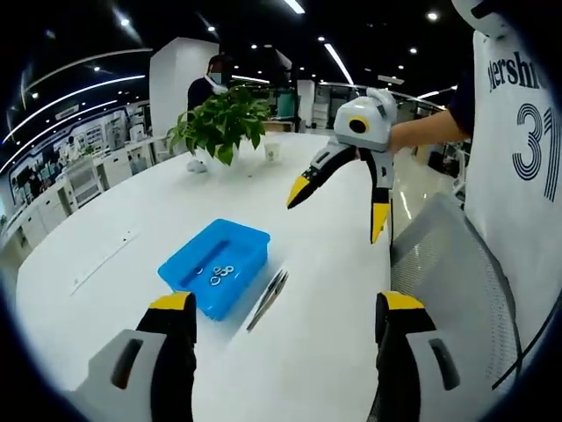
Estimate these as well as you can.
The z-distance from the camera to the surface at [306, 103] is 5.85 meters.
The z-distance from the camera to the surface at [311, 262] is 0.33 meters.
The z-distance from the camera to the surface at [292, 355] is 0.19 meters.
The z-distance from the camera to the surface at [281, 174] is 0.71 meters.
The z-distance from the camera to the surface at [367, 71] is 3.99 meters.
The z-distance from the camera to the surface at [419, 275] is 0.25 meters.
